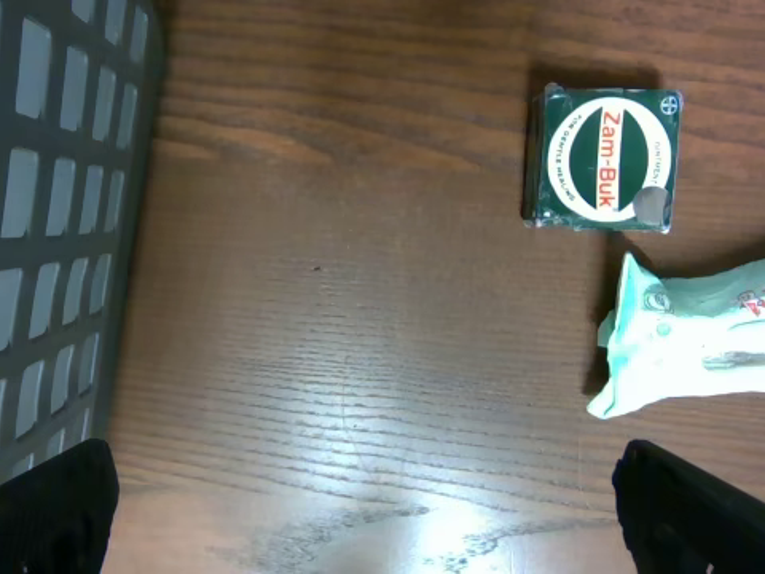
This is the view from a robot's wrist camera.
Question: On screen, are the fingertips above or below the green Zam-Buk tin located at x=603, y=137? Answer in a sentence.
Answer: In the shot, the fingertips are below the green Zam-Buk tin located at x=603, y=137.

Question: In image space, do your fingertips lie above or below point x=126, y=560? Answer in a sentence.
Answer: In the photo, the fingertips are above point x=126, y=560.

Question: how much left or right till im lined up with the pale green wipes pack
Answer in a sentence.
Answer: The side offset from the fingertips to the pale green wipes pack works out to 6.8 inches right.

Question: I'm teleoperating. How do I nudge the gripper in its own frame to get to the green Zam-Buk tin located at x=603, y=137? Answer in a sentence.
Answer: The three-part move needed to put the fingertips on the green Zam-Buk tin is 4.3 inches right, 1.2 inches up and 6.6 inches forward.

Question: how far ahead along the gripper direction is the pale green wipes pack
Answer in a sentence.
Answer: Looking down the gripper's axis, the fingertips are behind the pale green wipes pack by 4.9 inches.

